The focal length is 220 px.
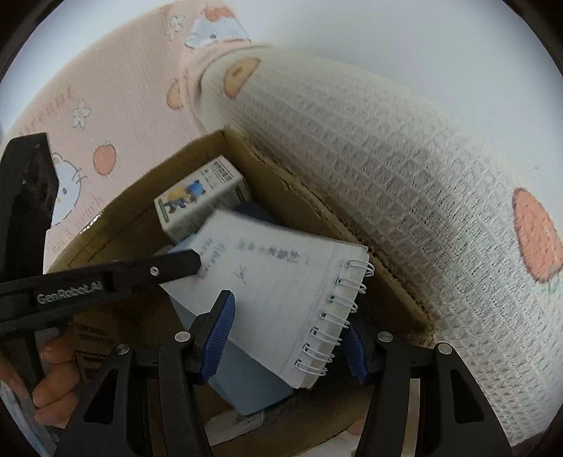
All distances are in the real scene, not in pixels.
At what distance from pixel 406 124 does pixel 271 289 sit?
10.9 centimetres

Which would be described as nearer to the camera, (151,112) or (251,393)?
(251,393)

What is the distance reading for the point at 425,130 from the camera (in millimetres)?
71

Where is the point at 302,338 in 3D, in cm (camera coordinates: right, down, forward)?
(1.0, 5.1, 9.6)

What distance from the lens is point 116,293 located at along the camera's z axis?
75 millimetres

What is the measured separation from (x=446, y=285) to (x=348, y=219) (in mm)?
65

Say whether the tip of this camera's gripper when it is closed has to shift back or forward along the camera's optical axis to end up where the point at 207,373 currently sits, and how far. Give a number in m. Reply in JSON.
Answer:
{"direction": "back", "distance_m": 0.067}

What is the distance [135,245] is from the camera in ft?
0.628

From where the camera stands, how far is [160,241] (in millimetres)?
208

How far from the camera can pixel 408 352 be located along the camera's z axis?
0.061 metres

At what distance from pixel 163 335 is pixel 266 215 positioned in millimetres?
202

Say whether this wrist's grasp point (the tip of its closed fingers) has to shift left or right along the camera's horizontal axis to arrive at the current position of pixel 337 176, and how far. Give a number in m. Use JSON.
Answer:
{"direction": "right", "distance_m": 0.030}

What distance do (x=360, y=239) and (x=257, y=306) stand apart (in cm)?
6.8

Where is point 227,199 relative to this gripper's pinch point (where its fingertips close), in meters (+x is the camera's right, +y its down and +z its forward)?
(-0.048, -0.067, 0.051)

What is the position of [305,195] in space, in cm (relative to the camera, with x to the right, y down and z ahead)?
(1.5, -2.4, 13.0)

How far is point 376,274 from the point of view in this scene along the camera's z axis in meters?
0.105

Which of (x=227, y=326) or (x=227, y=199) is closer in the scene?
(x=227, y=326)

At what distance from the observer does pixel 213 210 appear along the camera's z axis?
0.588 ft

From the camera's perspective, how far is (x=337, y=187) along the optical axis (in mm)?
114

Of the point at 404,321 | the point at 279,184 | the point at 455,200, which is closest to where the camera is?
the point at 455,200

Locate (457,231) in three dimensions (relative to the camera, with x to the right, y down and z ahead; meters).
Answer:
(0.073, -0.001, 0.066)

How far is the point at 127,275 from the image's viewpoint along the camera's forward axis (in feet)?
0.275

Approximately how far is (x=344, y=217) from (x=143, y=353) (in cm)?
12.1

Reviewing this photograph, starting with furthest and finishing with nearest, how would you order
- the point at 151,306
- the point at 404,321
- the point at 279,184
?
1. the point at 151,306
2. the point at 279,184
3. the point at 404,321

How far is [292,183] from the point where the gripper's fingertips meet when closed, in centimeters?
7.0

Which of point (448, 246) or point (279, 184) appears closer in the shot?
point (448, 246)

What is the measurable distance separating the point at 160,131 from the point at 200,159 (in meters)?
0.275
